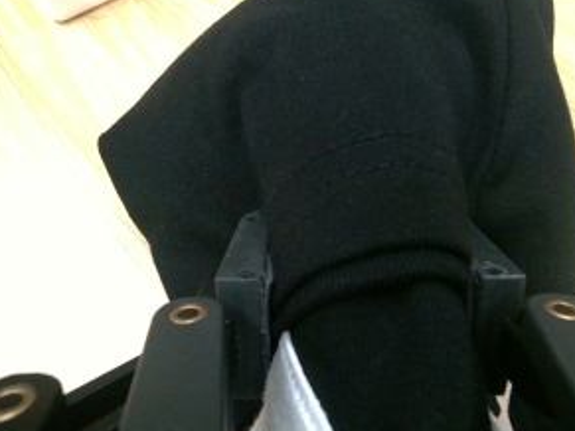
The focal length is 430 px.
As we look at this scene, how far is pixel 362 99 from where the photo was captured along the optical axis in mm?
83

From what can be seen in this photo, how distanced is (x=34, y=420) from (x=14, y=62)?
19.1 cm

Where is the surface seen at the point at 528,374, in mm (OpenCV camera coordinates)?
(36, 24, 63)

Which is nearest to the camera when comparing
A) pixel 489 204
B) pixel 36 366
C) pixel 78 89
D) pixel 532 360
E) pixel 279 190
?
pixel 532 360

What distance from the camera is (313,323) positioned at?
72 millimetres

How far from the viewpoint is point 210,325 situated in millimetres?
66

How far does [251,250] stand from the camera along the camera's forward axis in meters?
0.083

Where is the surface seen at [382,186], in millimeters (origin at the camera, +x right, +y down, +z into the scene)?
(17, -5, 76)

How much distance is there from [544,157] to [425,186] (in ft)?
0.161

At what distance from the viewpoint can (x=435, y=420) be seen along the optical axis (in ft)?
0.202

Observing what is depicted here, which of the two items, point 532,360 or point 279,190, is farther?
point 279,190

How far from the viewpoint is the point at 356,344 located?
6.8cm

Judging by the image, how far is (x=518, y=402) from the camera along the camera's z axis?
0.217ft

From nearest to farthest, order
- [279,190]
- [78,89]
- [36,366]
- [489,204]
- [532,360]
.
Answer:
[532,360] → [279,190] → [489,204] → [36,366] → [78,89]

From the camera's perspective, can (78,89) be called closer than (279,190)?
No

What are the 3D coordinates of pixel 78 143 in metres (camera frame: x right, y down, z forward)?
(-0.083, -0.029, 0.174)

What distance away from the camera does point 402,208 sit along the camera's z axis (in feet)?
0.241

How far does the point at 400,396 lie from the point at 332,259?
23mm

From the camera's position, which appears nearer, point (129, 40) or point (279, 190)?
point (279, 190)

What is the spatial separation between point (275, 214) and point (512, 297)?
4.5 cm

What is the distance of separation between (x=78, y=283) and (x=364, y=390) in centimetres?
11.8

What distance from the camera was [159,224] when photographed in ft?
0.412

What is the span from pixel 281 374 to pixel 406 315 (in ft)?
0.074
